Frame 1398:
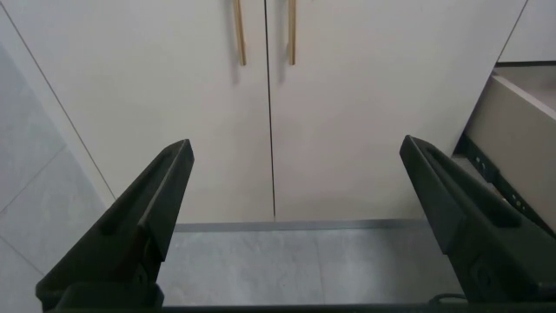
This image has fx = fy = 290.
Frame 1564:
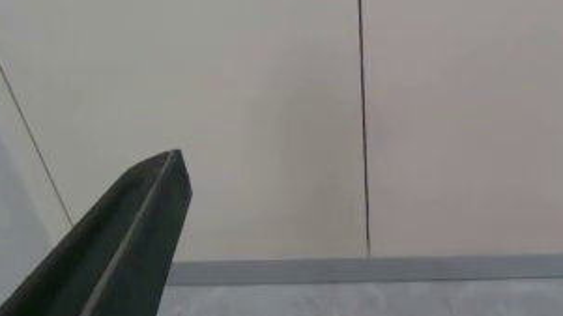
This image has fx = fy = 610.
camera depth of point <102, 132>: 0.776 meters
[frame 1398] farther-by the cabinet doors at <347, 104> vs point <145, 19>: 0.111 meters
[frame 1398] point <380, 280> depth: 0.788 meters
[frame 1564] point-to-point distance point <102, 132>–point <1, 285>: 0.216 meters
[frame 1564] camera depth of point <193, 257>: 0.908 meters
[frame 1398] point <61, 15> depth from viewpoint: 0.436 meters
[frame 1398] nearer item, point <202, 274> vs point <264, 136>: point <264, 136>
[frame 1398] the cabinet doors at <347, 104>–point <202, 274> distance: 0.618 meters
